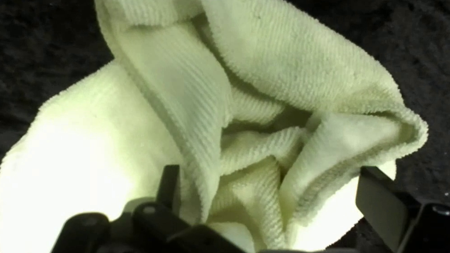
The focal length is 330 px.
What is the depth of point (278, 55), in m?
0.15
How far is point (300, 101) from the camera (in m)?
0.16
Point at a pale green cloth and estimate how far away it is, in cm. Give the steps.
Location: (236, 94)
Opposite edges: (25, 134), (394, 81)
Size in the image = sqrt((394 - 25)^2 + (134 - 81)^2) = 373 px
Actual size ≈ 18.7 cm
Distance from the camera = focal length * actual size / size in the image = 330 * 18.7 / 373 = 16.5 cm
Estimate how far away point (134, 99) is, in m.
0.16
